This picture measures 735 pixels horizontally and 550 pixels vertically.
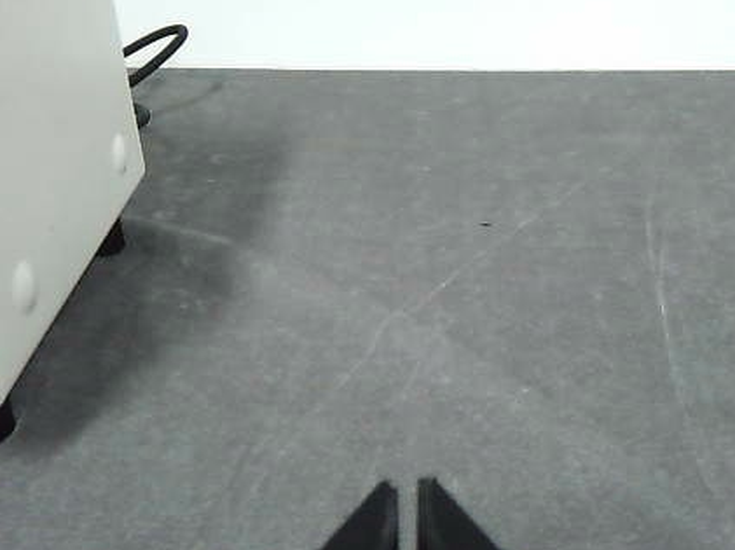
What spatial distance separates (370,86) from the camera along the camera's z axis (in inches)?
25.79

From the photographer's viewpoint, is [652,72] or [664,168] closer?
[664,168]

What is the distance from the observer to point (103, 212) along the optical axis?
36.7 centimetres

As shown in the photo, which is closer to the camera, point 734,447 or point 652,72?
point 734,447

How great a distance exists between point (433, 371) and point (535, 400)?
0.045 metres

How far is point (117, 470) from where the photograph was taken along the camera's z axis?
0.284 meters

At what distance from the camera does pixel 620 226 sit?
441mm

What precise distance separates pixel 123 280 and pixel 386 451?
17.8 cm

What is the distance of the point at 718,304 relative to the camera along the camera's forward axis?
0.372m

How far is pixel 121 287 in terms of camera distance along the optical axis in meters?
0.390

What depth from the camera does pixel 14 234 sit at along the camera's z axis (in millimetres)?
282

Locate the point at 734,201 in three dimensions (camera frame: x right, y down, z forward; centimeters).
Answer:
(21.9, -4.4, 46.6)

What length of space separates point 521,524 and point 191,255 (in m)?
0.233

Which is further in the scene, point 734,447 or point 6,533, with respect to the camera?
point 734,447

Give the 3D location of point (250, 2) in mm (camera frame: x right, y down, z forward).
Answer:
(-95, -223, 666)

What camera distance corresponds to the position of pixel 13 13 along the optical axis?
0.929 ft

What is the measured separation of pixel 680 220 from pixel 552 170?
0.094 meters
